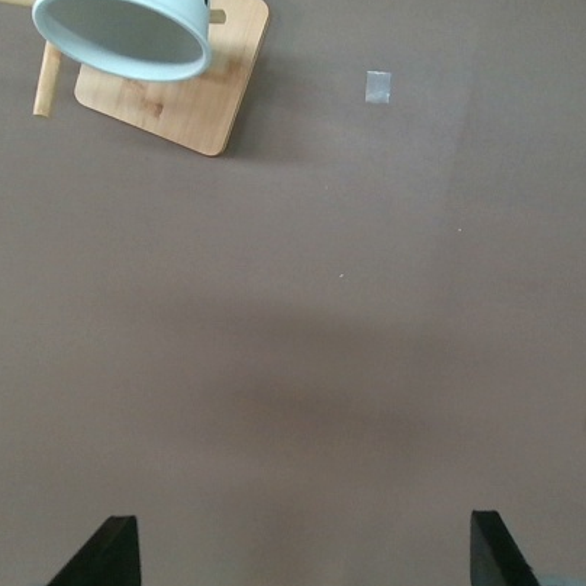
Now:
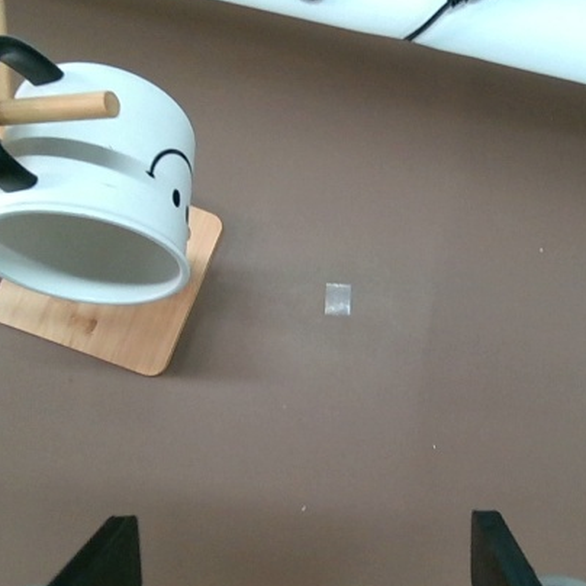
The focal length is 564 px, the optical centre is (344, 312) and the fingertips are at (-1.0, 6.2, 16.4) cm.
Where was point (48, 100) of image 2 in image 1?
out of view
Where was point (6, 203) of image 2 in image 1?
out of view
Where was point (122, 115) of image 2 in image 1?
out of view
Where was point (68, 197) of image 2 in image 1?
out of view
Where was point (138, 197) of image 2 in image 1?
out of view
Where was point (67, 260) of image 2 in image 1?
[116, 40]
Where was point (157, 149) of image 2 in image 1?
out of view
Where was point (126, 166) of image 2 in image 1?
out of view
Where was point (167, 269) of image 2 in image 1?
[193, 49]
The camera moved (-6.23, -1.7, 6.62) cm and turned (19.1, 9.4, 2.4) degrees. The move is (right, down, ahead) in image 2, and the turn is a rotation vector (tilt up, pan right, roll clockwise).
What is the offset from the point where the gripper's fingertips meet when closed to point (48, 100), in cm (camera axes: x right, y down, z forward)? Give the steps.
In image 1: out of view, so can't triangulate
Estimated depth ≈ 20.6 cm
Right of the camera = (x - centre x) · depth / focal length = (48 - 344) · 20.6 / 564 = -10.8 cm
Down from the camera = (y - centre y) · depth / focal length = (100 - 312) · 20.6 / 564 = -7.7 cm
Offset = (right, down, depth) - fingertips = (-10.8, -7.7, 20.6) - (-1.0, 6.2, 16.4) = (-9.8, -13.9, 4.2) cm
Between the fingers? no
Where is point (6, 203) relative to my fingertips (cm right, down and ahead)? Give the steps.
In image 1: out of view, so can't triangulate
Estimated depth ≈ 22.8 cm
Right of the camera = (x - centre x) · depth / focal length = (6 - 344) · 22.8 / 564 = -13.7 cm
Down from the camera = (y - centre y) · depth / focal length = (203 - 312) · 22.8 / 564 = -4.4 cm
Offset = (right, down, depth) - fingertips = (-13.7, -4.4, 22.8) - (-1.0, 6.2, 16.4) = (-12.7, -10.6, 6.4) cm
Between the fingers? no
